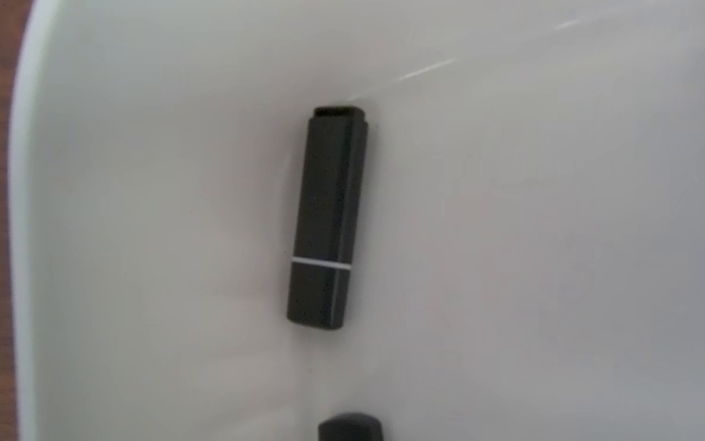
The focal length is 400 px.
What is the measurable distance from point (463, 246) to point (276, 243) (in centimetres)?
5.4

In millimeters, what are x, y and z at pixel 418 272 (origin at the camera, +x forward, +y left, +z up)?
(103, -18, -14)

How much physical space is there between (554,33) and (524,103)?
15 millimetres

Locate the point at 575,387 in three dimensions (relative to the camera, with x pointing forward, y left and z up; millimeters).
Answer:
(86, -52, -37)

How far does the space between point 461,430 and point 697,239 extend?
0.218 feet

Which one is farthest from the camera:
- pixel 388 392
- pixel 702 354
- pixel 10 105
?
pixel 10 105

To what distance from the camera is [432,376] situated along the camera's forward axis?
9.9 cm

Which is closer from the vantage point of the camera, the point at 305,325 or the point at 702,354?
the point at 702,354

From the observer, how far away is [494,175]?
3.84 inches

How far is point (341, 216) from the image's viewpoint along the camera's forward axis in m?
0.107

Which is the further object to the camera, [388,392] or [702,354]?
[388,392]

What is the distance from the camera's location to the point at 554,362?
0.089m

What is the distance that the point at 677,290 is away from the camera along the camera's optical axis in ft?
0.267

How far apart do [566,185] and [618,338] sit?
34 mm

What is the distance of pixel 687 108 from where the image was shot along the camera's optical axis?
0.084 metres

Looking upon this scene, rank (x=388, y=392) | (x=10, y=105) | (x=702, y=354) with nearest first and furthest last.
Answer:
(x=702, y=354)
(x=388, y=392)
(x=10, y=105)

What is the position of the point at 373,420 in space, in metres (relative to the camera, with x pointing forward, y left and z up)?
(0.102, -0.006, -0.051)

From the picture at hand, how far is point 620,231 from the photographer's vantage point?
86mm

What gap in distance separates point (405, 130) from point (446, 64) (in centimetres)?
1.8

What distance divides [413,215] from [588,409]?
0.060m

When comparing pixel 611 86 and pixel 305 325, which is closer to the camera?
pixel 611 86

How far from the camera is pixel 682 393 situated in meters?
0.079

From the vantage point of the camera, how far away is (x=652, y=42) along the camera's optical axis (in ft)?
0.286
